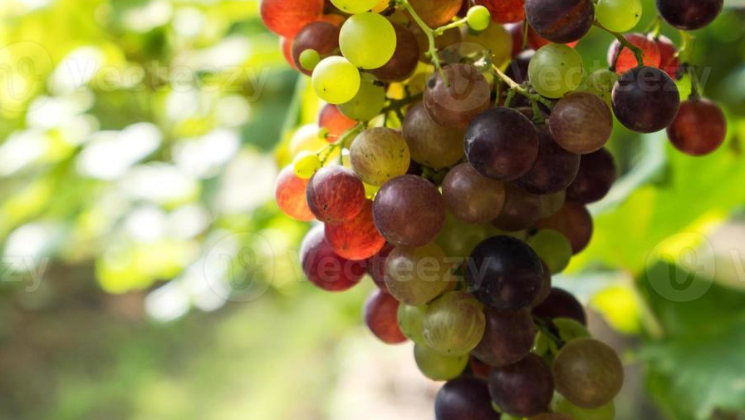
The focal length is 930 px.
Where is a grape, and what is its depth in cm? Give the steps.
Pixel: (501, 144)
Opposite edges: (467, 128), (536, 158)
Apparent span = √((536 - 467)² + (158 - 128)²) = 75 px
Real span ≈ 1.8 cm
Distance = focal length · real span / apparent span = 930 · 1.8 / 75 = 22.3 cm
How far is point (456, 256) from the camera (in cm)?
24.2
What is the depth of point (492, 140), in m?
0.22
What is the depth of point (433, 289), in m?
0.24
